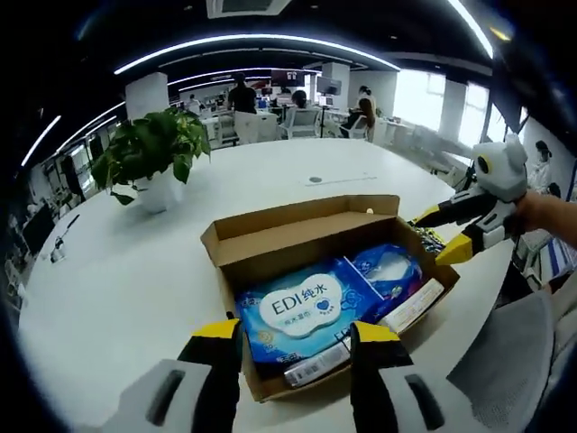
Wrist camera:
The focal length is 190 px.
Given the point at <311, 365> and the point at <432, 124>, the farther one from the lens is the point at <432, 124>.
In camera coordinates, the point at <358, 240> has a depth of 282 mm.
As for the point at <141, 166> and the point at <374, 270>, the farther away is the point at <141, 166>.
